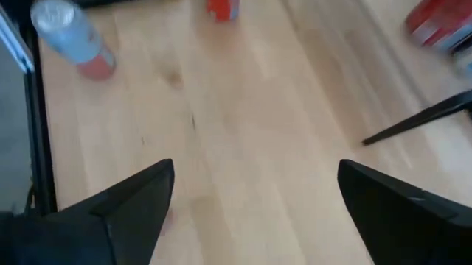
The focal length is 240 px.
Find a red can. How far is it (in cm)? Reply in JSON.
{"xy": [226, 15], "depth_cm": 44.6}
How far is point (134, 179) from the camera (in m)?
0.081
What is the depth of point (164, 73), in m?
0.432
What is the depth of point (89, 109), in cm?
40.7
